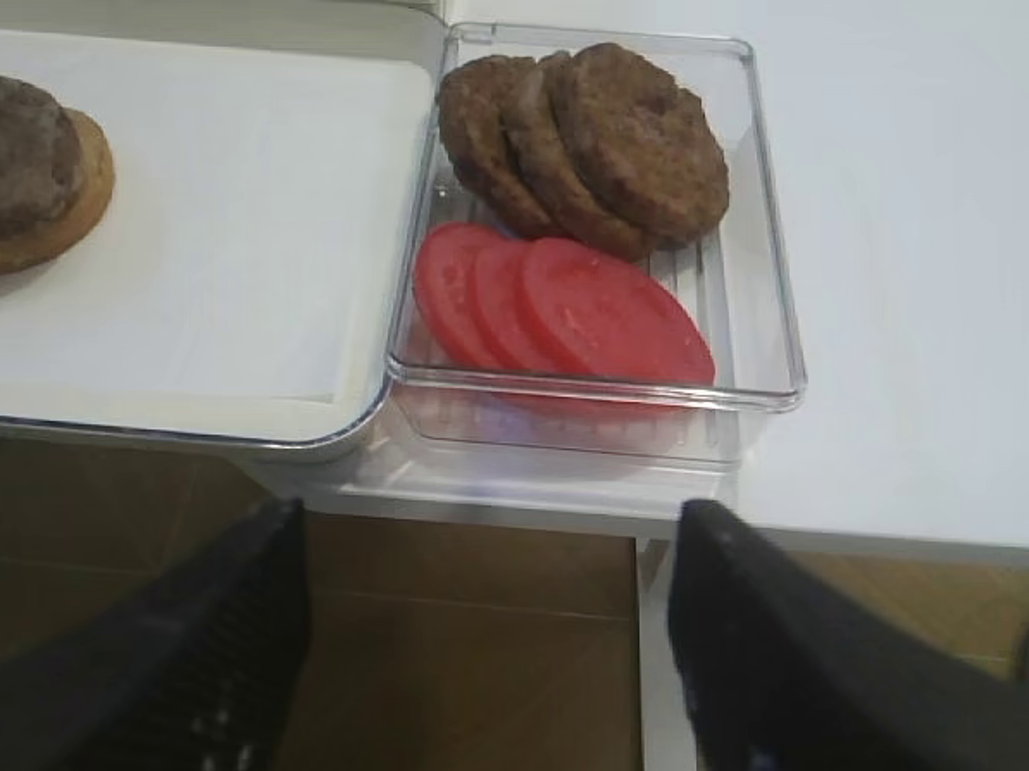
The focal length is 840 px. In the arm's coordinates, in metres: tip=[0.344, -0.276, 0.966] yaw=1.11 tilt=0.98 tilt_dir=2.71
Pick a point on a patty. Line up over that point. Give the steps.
Patty: at (642, 145)
Where the gripper would land: (507, 764)
Offset right in the image ~ 0.054 m
Offset up in the image ~ 0.217 m
Image right, in the arm's axes = (cos(yaw), sin(yaw)) = (cos(1.11), sin(1.11)) = (0.445, 0.896)
Image up, in the arm's axes = (-sin(yaw), cos(yaw)) = (-0.896, 0.445)
Move = offset right * image right + offset up * image up = 0.054 * (0.445, 0.896) + 0.217 * (-0.896, 0.445) = (-0.170, 0.145) m
Target = tip + move = (0.344, -0.276) + (-0.170, 0.145) = (0.174, -0.131) m
Length of the move = sqrt((-0.170)**2 + 0.145**2) = 0.223 m
Lined up to begin with (within 0.02 m)? 0.223 >= 0.02, so no
